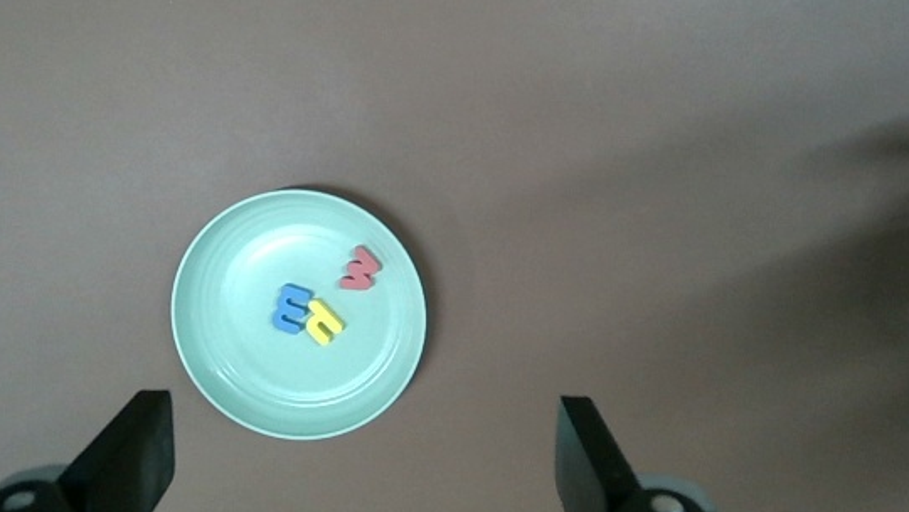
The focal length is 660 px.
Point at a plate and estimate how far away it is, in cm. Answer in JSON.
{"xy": [298, 297], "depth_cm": 51.8}
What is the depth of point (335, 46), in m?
0.509
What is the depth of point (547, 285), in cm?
51.9
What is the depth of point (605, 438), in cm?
12.9
